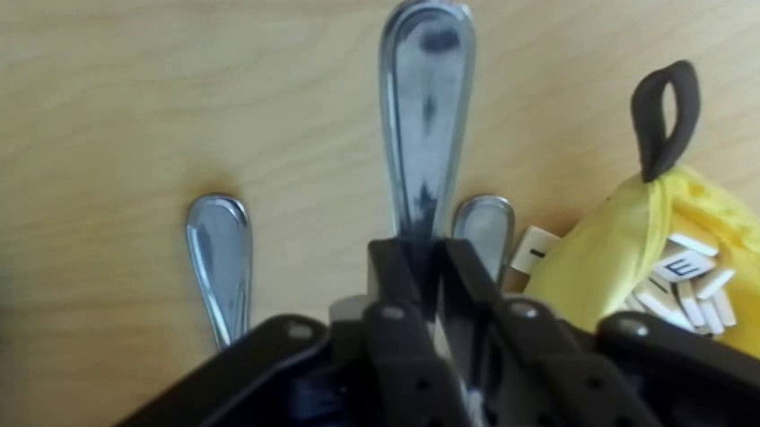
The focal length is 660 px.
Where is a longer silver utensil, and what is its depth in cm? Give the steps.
Location: (219, 236)
Endpoints: (195, 275), (252, 264)
Span in pixels = sqrt((252 - 195)^2 + (275 - 264)^2) = 58 px
Real span: about 2.3 cm
Depth = focal length * real span / span in pixels = 660 * 2.3 / 58 = 26.2 cm
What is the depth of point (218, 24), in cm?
24.8
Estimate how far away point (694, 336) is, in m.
0.118
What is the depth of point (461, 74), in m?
0.161
